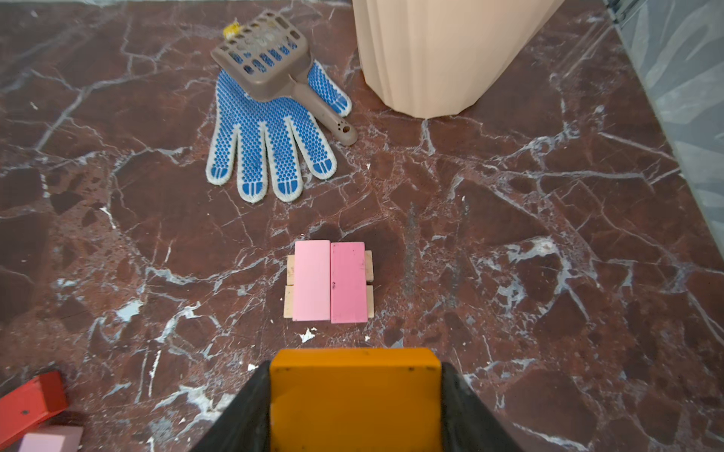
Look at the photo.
Quick check: width of the pink block at (348, 251)? No need to be exact.
28mm
What's the camera's distance to the scoop? No need to be exact.
273mm
Let me check the distance from the scoop at (265, 57) to the pink block at (348, 251). No need to be exact.
217mm
